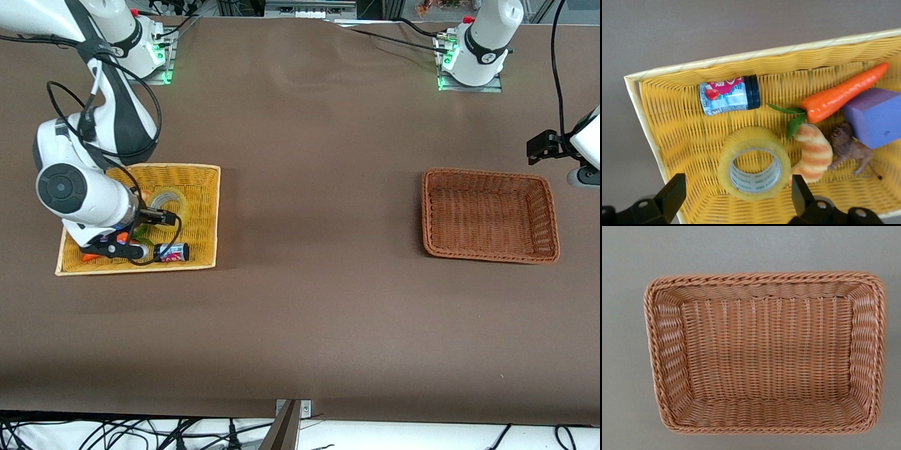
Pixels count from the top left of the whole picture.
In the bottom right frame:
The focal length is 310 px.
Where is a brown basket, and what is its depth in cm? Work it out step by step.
Pixel: (764, 278)
Endpoints: (649, 352), (883, 352)
Size in the image = 883 - 649 = 234 px
True size ≈ 34.5 cm
Depth = focal length · true size / size in the image = 310 · 34.5 / 234 = 45.7 cm
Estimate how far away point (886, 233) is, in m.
0.467
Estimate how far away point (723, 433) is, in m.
0.493
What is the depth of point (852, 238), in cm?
47.0
